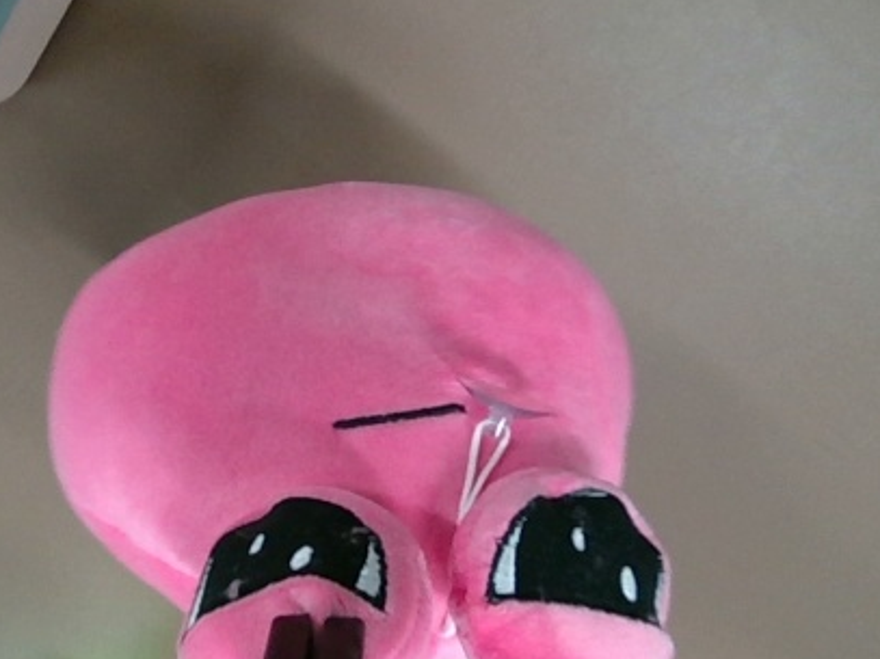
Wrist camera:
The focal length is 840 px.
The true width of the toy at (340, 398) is 16.0 centimetres.
